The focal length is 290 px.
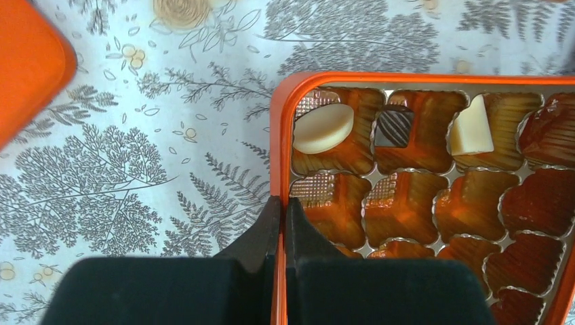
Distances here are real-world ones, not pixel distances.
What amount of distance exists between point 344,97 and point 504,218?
0.133 m

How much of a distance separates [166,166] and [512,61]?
277mm

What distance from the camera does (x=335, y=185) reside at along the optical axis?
0.611ft

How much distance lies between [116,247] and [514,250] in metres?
0.284

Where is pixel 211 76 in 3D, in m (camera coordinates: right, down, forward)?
(-0.057, -0.065, 0.212)

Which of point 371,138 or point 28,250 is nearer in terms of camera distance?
point 371,138

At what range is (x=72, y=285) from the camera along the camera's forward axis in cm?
3.2

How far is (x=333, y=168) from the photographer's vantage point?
6.93 inches

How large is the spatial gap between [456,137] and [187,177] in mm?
185

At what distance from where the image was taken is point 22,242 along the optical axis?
221 millimetres

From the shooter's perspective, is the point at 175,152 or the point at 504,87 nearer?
the point at 504,87

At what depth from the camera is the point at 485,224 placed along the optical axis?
0.630 feet

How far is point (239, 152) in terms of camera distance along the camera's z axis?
0.723 feet

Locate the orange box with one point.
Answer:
[278,135]

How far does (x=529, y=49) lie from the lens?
8.72 inches

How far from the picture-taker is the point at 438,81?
0.133m

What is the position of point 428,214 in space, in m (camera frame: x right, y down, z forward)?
(0.091, 0.032, 0.190)
